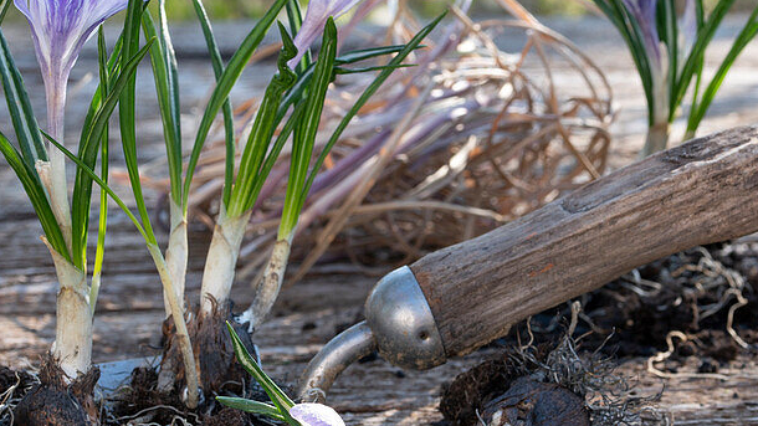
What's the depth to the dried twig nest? The estimated depth of the dried twig nest from the camera is 634 millimeters.
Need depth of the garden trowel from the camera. The garden trowel has a depth from the camera of 506 millimeters.
